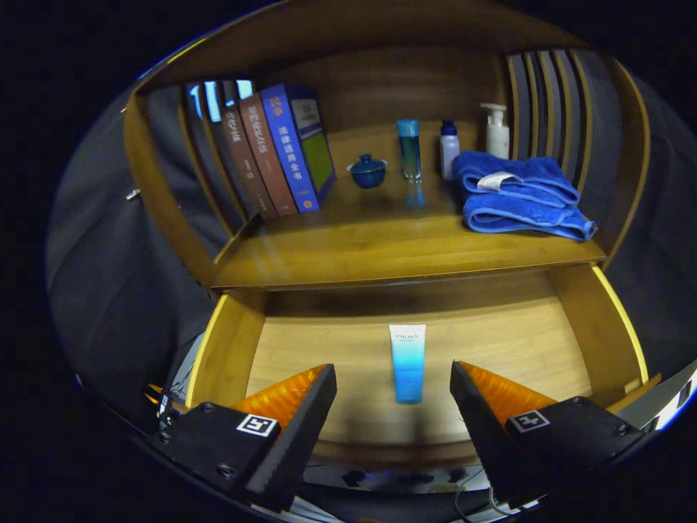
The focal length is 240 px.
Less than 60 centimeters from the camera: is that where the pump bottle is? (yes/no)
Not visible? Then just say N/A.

yes

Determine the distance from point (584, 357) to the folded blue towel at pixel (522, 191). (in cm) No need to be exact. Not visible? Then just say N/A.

28

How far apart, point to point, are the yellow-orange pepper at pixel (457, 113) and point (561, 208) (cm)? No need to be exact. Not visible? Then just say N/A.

N/A

